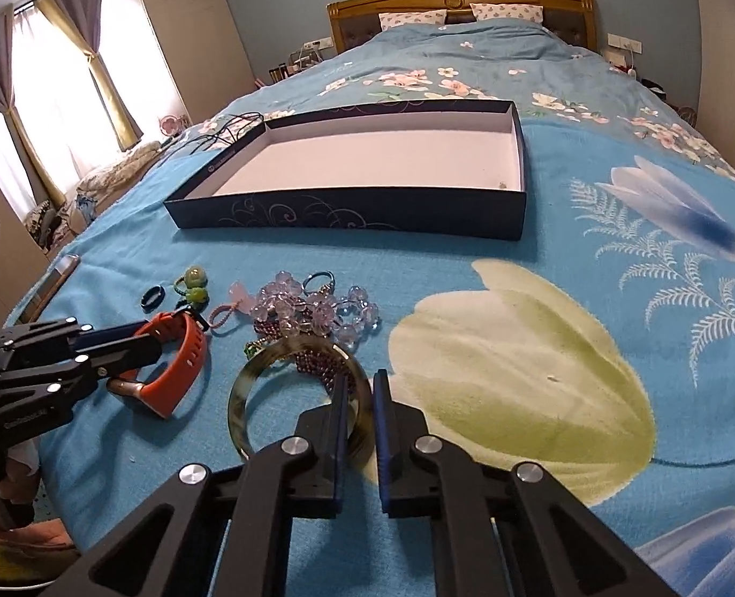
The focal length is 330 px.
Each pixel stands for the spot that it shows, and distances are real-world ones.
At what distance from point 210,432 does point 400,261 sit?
133 mm

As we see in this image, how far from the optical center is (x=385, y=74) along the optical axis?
71.6 centimetres

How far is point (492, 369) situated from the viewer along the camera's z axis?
4.96 inches

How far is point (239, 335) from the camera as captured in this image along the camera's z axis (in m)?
0.168

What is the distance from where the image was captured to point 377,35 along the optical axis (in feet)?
5.061

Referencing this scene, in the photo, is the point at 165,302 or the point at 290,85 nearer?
the point at 165,302

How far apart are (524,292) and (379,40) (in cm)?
200.2

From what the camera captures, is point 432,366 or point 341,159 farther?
point 341,159

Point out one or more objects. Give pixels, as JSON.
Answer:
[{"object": "orange band", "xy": [191, 354]}, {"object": "green-brown bangle", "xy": [242, 386]}, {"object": "purple bead chain", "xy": [323, 365]}]

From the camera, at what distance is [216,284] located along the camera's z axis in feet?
0.668

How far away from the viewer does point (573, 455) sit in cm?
9.2

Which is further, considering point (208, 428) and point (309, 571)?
point (208, 428)

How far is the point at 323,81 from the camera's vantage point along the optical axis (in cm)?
94.3

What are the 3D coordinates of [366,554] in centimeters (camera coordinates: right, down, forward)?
(0.0, 8.8, 8.8)

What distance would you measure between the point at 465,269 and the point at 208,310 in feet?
0.503

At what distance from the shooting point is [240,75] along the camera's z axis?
7.331ft

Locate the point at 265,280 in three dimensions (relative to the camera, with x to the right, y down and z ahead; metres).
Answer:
(-0.062, -0.011, 0.195)

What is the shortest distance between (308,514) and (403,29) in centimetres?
217.9
